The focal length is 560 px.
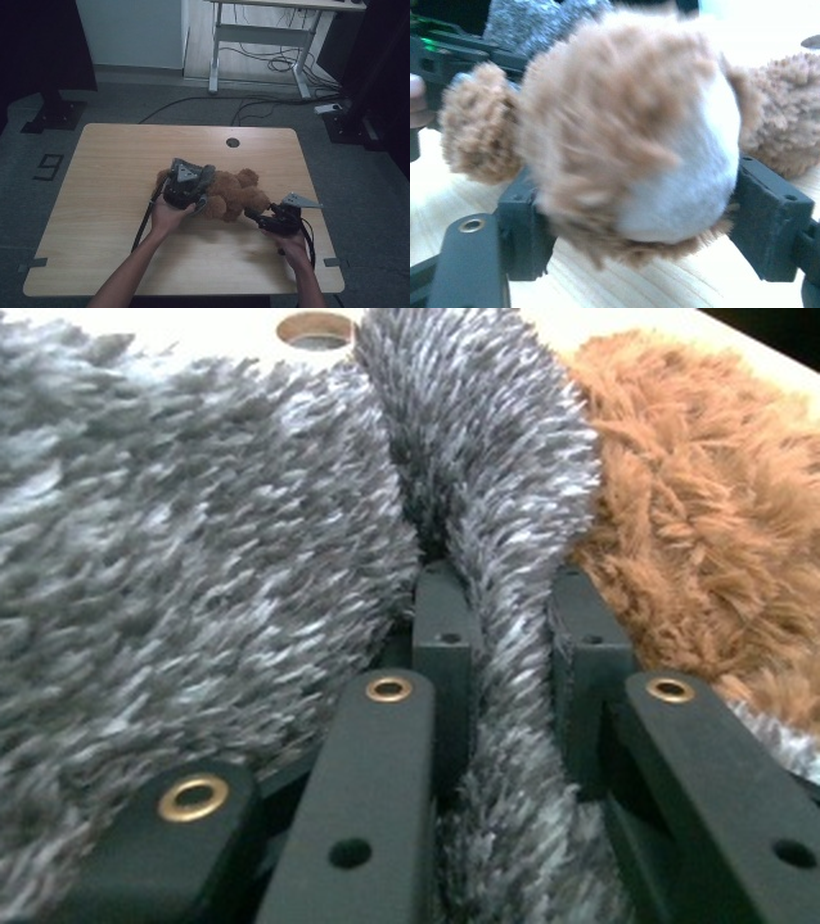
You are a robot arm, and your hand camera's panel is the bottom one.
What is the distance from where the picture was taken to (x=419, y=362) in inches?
4.09

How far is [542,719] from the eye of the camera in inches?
3.49

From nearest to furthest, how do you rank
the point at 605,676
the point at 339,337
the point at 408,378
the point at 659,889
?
1. the point at 659,889
2. the point at 605,676
3. the point at 408,378
4. the point at 339,337

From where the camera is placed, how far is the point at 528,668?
0.092 meters

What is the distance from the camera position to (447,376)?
101 millimetres

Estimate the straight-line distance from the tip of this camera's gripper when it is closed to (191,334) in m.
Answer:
0.314

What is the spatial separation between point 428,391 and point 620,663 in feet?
0.196

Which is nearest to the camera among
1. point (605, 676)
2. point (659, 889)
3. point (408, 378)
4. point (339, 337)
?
point (659, 889)

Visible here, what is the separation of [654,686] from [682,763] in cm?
1.6

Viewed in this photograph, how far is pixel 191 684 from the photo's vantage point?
80 mm

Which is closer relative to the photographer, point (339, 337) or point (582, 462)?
point (582, 462)

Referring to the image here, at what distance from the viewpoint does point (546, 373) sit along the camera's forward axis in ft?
0.324

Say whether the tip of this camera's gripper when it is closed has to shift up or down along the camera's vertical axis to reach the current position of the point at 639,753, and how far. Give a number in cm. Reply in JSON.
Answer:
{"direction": "down", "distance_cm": 2.2}

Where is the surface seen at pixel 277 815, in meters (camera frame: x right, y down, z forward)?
(-0.016, 0.025, 0.072)

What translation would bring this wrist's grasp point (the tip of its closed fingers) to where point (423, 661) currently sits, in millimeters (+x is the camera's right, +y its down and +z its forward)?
(-13, 11, -23)

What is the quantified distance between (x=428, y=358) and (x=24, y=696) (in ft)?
0.270

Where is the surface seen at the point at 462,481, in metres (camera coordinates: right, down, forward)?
(0.010, -0.025, 0.102)

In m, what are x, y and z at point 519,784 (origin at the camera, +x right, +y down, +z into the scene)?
(0.017, 0.025, 0.083)

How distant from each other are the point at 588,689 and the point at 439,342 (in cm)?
6.8

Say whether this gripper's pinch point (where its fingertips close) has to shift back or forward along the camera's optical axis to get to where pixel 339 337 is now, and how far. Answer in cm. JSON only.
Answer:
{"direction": "forward", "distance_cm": 24.4}

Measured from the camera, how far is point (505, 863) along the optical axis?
8.0 cm

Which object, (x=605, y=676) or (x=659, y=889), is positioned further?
(x=605, y=676)

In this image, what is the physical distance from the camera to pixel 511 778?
0.084m

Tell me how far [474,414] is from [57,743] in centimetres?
8.0

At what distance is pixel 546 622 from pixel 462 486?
0.097 feet

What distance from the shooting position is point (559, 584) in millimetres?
99

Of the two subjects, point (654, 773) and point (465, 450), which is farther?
point (465, 450)
